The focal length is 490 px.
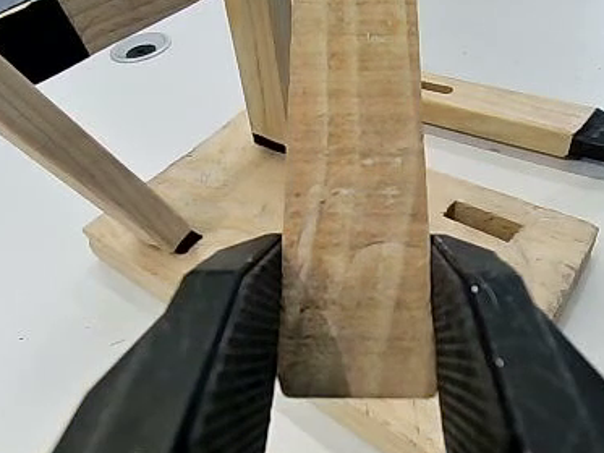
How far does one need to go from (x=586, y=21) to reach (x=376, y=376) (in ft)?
1.454

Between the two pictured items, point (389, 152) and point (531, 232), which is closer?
point (389, 152)

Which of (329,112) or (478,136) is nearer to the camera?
(329,112)

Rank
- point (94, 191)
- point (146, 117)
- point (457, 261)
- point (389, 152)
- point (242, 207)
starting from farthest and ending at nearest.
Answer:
point (146, 117) → point (242, 207) → point (94, 191) → point (389, 152) → point (457, 261)

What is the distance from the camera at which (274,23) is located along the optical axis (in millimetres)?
255

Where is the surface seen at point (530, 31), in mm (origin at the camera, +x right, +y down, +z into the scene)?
(199, -171, 405)

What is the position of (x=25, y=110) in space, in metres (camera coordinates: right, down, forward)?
(-0.097, -0.041, 0.190)

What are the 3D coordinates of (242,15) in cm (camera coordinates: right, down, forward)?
(-3.0, -11.1, 26.3)

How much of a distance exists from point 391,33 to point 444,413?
81 millimetres

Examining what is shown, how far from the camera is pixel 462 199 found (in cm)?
25.1

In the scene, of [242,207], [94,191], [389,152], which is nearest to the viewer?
[389,152]

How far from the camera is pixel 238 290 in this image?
75 mm

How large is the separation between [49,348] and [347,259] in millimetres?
228

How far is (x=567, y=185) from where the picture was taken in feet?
0.910

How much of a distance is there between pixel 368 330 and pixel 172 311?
3.8cm

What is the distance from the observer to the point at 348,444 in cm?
20.1

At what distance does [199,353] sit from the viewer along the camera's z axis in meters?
0.064

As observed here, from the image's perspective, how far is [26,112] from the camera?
19.0 centimetres

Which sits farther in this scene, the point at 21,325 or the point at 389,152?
the point at 21,325

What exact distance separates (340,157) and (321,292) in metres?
0.028

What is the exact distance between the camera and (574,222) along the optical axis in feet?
0.743

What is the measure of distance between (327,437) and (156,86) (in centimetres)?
34.7

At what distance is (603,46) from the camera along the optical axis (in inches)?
14.65
